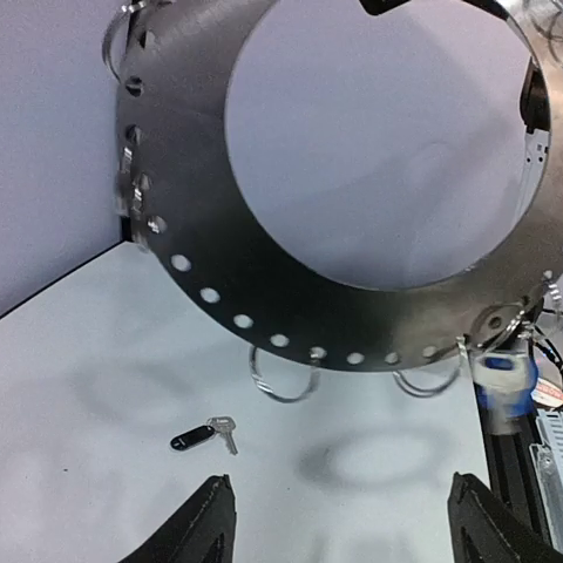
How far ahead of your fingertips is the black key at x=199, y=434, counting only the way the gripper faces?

219 mm

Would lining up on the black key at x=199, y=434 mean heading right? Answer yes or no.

No

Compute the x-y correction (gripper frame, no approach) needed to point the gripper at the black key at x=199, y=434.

135 mm left and 207 mm down

